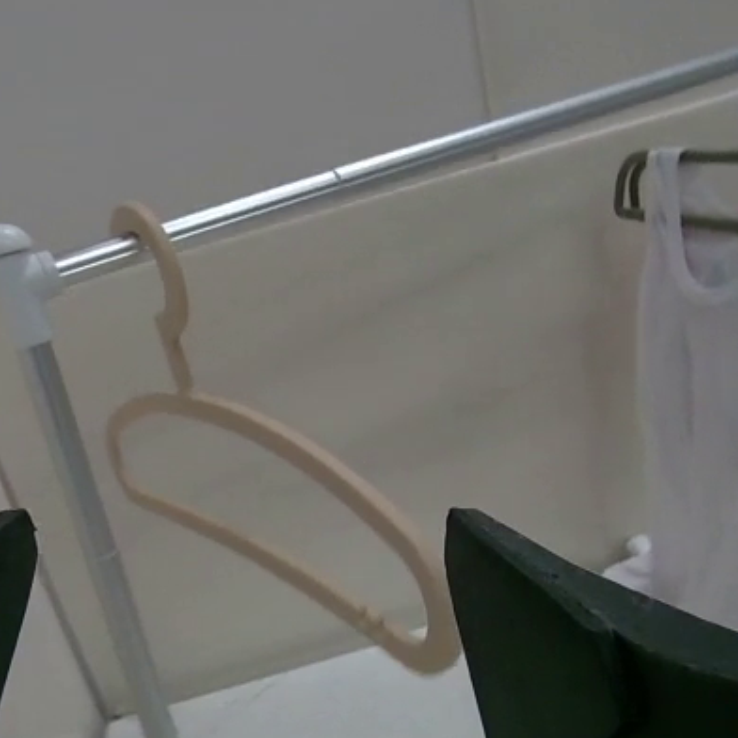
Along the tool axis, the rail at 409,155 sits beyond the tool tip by 34.4 centimetres.
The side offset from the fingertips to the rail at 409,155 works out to 9.8 centimetres right.
